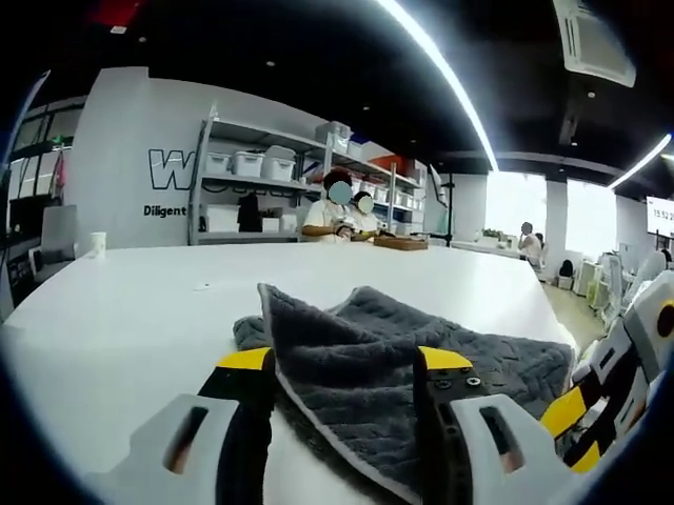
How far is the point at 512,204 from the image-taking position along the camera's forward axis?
3.996 metres

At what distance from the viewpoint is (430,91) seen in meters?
2.265

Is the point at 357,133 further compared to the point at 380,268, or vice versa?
the point at 357,133

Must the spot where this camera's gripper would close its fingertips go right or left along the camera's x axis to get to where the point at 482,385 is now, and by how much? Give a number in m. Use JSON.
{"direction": "right", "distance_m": 0.056}

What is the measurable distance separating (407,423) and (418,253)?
3.982 feet

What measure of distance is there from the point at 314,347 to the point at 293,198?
9.955 ft

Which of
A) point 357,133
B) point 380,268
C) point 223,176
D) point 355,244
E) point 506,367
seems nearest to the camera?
point 506,367

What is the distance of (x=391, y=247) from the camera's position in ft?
4.463

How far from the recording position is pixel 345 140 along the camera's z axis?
2816 millimetres

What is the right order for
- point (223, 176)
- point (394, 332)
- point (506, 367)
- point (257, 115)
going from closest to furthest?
1. point (506, 367)
2. point (394, 332)
3. point (223, 176)
4. point (257, 115)

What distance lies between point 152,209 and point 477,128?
437.0 centimetres

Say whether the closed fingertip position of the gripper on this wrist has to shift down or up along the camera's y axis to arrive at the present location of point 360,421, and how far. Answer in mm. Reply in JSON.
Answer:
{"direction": "down", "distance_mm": 60}

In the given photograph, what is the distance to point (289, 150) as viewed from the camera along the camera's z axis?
87.39 inches

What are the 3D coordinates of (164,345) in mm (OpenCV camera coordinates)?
(-196, 102, 173)

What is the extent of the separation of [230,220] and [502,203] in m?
5.419

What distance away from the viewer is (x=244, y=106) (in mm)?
2225

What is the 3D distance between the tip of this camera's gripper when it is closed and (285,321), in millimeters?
66

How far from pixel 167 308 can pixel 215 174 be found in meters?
1.946

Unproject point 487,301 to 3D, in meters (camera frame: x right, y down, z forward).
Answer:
(0.338, 0.112, 0.430)

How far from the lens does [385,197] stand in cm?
361.9

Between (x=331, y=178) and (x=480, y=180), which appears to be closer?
(x=331, y=178)

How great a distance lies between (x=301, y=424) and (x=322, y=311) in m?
0.103

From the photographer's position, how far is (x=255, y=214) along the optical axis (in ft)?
7.763

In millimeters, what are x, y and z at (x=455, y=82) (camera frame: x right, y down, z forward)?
(1200, -1800, 1593)

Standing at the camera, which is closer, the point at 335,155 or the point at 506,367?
the point at 506,367

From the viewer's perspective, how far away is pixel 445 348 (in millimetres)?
206

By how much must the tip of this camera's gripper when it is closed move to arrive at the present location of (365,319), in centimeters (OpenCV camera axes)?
(3.5, 3.7, 16.1)
